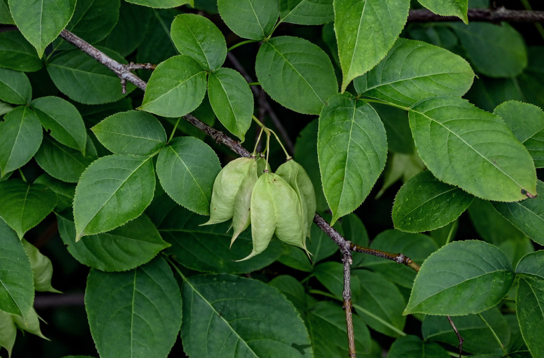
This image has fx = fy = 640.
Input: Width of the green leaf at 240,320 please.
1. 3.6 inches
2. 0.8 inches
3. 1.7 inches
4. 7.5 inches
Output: 3. 1.7 inches
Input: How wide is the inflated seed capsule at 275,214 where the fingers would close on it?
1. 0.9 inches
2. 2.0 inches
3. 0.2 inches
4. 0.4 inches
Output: 1. 0.9 inches
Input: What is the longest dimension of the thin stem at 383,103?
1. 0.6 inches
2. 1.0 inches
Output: 2. 1.0 inches
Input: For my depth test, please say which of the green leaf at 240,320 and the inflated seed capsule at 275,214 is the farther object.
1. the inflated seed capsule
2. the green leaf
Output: 2. the green leaf
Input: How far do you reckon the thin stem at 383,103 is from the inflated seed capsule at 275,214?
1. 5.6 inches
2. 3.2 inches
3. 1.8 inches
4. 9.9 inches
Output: 2. 3.2 inches
